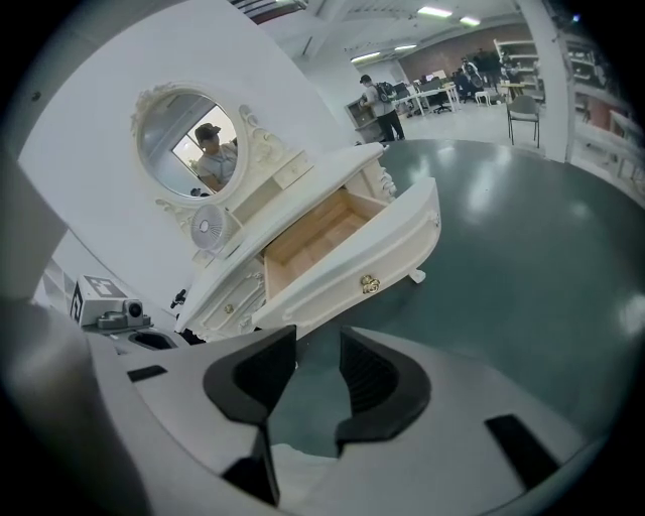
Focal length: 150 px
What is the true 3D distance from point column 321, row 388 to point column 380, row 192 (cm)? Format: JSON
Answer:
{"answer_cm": 103.1}
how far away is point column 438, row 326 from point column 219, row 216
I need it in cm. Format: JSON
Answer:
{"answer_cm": 103.1}
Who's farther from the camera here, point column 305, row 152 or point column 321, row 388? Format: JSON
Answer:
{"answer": "point column 321, row 388"}
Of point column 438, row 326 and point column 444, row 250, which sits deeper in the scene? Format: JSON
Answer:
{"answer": "point column 444, row 250"}
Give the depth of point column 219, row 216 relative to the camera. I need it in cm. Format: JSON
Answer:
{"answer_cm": 40.3}
